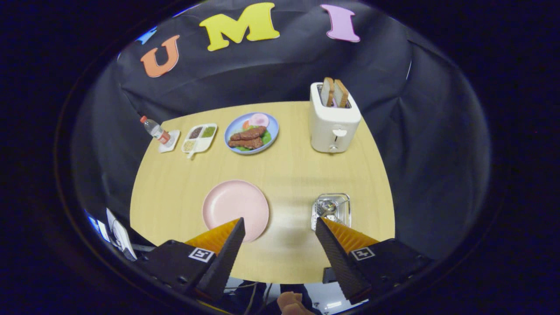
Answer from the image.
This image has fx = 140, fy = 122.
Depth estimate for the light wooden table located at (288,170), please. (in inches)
Looks like 17.1 inches.
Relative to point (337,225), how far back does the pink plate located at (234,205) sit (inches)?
The gap is 10.2 inches.
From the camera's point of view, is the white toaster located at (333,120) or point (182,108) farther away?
That would be point (182,108).
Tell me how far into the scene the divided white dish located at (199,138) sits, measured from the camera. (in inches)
I'd estimate 20.1 inches.
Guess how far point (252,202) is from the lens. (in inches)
14.8 inches from the camera.
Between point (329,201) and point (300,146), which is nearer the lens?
Point (329,201) is in front.
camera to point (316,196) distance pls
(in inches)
I'd estimate 15.0 inches.
